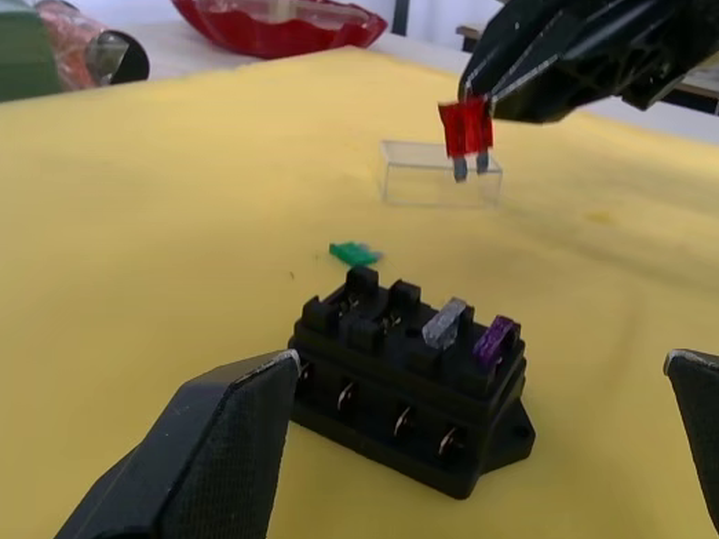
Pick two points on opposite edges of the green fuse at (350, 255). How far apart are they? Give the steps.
Actual size ≈ 2.2 cm
Edges: (332, 255), (382, 255)
Apparent size = 382 - 332 = 50 px
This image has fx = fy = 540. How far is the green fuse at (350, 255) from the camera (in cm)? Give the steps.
Distance from the camera = focal length × actual size / apparent size = 540 × 2.2 / 50 = 23.8 cm
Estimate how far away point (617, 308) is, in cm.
23.7
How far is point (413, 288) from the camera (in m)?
0.168
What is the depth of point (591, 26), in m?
0.149
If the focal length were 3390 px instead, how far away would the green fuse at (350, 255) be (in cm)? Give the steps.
Distance from the camera = focal length × actual size / apparent size = 3390 × 2.2 / 50 = 149.2 cm
